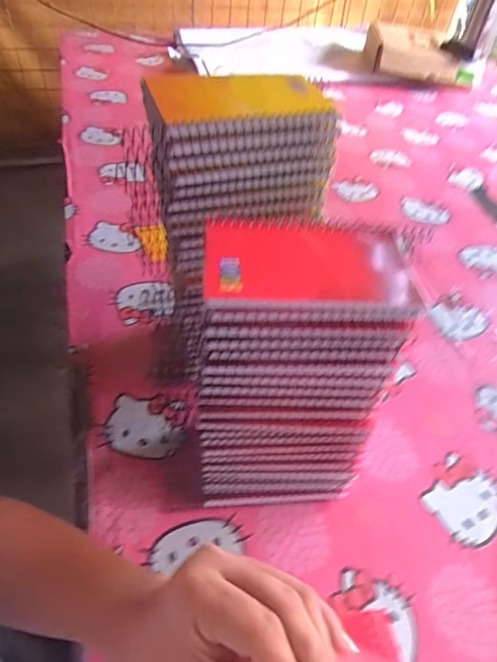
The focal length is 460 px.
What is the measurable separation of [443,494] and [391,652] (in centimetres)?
17.1

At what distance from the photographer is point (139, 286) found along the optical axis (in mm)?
591

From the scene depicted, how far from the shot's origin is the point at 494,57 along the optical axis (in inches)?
64.74

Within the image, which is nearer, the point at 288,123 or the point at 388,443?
the point at 288,123

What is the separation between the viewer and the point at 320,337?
0.282 metres

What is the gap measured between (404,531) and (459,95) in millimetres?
1133

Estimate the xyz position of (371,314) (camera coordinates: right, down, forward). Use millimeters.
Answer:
(74, -10, 277)

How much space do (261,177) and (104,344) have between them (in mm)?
280

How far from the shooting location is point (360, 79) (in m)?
1.163

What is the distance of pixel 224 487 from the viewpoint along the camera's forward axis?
1.302 feet

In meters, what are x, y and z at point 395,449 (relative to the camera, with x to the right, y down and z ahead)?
(0.150, 0.121, 0.471)

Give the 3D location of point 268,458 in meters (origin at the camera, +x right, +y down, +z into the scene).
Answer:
(0.016, 0.102, 0.370)

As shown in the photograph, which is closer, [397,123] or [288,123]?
[288,123]

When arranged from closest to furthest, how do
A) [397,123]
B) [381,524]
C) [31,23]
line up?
[381,524]
[397,123]
[31,23]

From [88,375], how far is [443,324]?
444mm

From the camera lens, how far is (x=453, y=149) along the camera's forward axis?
96.7 centimetres

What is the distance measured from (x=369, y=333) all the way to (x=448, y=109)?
1.066m

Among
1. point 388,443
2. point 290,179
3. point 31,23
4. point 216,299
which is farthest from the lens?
point 31,23

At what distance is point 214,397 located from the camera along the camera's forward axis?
0.319 meters

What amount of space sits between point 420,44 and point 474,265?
2.633 feet

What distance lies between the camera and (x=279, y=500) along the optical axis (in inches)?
16.46

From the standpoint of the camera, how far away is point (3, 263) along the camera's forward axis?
1636 millimetres

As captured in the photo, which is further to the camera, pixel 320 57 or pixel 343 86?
pixel 320 57
